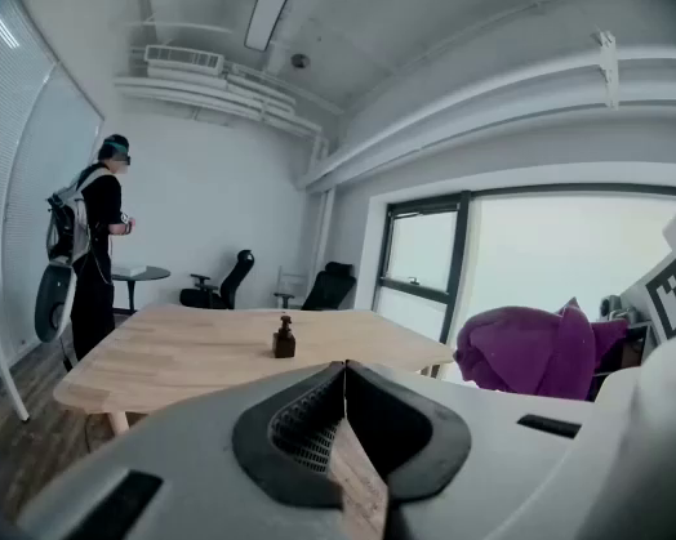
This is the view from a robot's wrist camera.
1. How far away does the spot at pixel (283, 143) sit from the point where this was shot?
8.5 ft.
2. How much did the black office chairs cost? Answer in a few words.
Can't tell from the photo.
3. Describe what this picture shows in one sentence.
A gripper's view of a room with a small dark bottle on a wooden table, a person wearing a backpack and headgear standing at the left, black office chairs behind the table, and a purple, soft-looking object near the window.
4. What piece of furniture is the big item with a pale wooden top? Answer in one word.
Table
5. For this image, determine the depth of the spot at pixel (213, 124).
6.7 ft.
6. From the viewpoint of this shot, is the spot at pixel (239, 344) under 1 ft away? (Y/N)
N.
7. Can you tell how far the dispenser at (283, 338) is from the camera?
2.1 ft.
